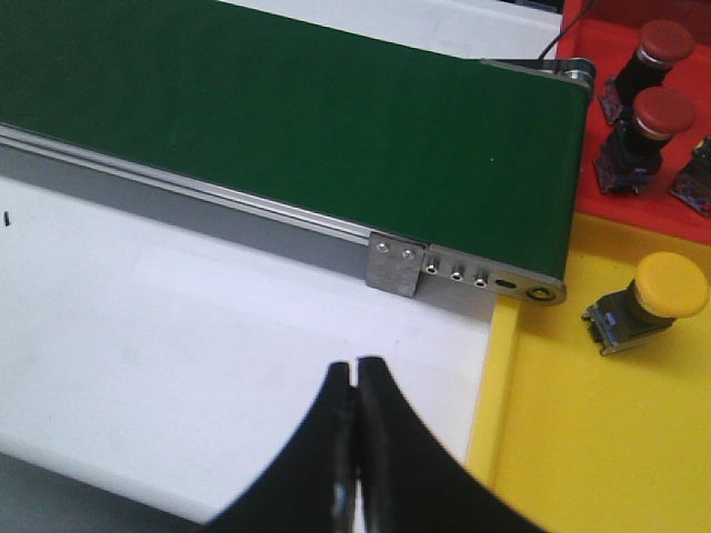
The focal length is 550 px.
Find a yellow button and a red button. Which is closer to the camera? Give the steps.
Yellow button: pixel (672, 285), depth ≈ 29.2 cm
Red button: pixel (668, 41), depth ≈ 38.6 cm
Compare the depths: 29.2 < 38.6
Closer: yellow button
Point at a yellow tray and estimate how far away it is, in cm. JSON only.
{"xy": [591, 441], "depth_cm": 32.6}
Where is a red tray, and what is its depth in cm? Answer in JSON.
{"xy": [606, 38], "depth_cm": 49.3}
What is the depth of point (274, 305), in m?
0.365
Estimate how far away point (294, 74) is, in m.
0.369
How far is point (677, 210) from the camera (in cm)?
40.9
